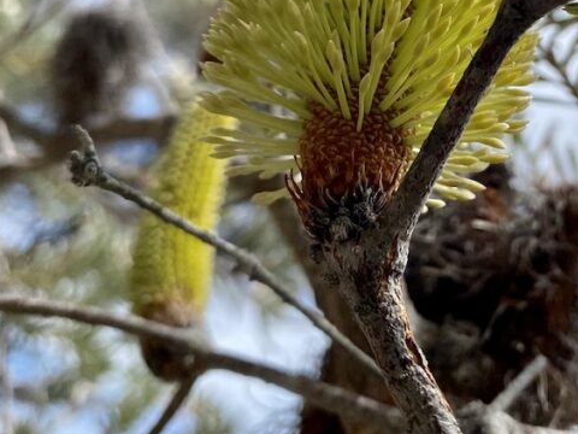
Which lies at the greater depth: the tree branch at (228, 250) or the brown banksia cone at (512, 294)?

From the camera's viewpoint, the farther of the tree branch at (228, 250) and the brown banksia cone at (512, 294) is the brown banksia cone.

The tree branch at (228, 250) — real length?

A ruler laid along the tree branch at (228, 250) would read about 9.1 cm.

